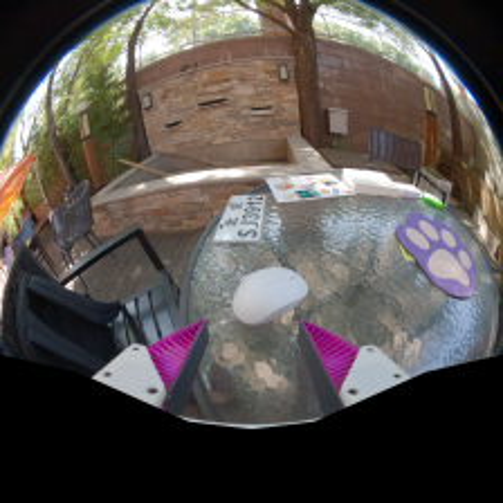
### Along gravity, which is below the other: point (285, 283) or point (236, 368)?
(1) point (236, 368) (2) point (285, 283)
1

